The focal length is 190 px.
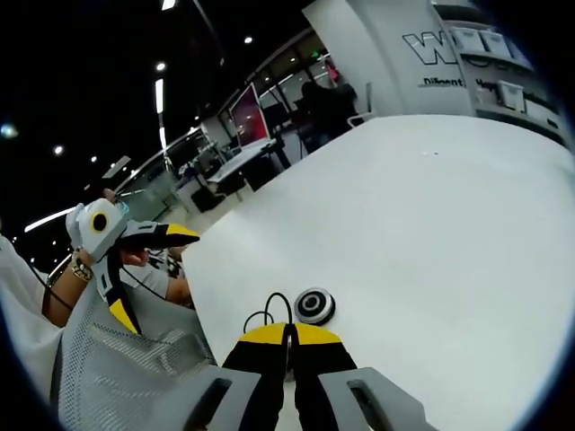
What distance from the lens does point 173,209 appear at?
13.862 ft

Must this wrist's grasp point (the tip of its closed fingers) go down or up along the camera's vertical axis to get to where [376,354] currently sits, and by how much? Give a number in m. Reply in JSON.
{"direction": "down", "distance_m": 0.052}

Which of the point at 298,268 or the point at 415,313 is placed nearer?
the point at 415,313

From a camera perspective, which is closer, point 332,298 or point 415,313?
point 415,313

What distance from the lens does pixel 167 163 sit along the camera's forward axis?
154.57 inches

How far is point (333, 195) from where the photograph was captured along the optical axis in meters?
0.386

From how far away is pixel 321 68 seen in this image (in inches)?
84.40

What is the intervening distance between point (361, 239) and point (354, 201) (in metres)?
0.105

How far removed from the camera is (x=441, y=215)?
21.1cm

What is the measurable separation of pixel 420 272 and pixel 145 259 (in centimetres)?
37.4

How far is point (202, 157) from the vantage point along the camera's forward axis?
336.2cm

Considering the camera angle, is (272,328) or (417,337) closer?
(272,328)

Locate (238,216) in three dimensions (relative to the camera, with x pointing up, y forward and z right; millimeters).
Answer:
(31, 522, -145)

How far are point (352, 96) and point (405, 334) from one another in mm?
2446

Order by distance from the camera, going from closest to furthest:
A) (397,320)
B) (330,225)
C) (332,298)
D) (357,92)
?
(397,320), (332,298), (330,225), (357,92)

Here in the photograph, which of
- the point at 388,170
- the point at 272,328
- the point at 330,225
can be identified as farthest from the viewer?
the point at 388,170

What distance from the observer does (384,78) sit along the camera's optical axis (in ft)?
4.406

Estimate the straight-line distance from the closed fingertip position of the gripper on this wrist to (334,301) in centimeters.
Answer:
7.8

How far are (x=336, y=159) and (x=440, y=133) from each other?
0.391 m

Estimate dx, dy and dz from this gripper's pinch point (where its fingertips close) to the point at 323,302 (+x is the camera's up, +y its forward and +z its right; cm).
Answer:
(-1.4, 5.8, 3.1)

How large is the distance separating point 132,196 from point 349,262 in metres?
5.344

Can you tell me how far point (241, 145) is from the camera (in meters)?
0.864

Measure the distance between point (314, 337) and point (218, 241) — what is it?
41.3 centimetres

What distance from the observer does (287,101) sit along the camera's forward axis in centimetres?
313.4

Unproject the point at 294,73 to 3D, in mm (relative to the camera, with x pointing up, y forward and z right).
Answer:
(2775, 2573, 77)

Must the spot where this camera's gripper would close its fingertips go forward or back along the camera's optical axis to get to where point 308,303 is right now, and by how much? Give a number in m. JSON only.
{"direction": "forward", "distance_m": 0.063}

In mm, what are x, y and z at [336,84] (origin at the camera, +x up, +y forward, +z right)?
(1783, 1822, 579)
